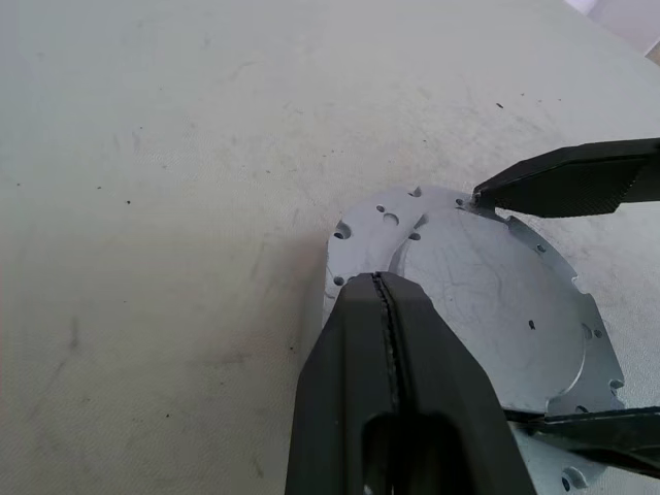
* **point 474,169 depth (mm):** 226
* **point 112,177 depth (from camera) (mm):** 145
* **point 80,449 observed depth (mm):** 97
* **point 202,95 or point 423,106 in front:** point 202,95
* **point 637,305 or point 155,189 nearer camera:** point 155,189
